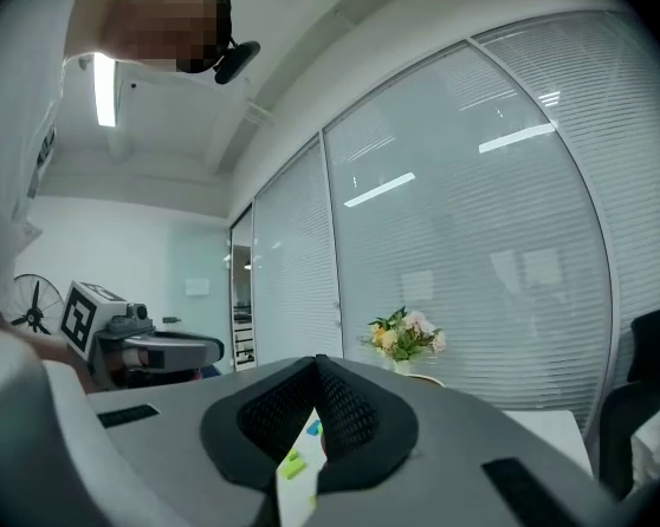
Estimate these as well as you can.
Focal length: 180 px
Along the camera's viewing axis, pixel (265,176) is five feet out.
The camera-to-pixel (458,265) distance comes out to two feet.
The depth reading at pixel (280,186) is five feet.
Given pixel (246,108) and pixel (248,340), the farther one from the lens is pixel (248,340).
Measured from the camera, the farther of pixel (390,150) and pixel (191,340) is pixel (390,150).
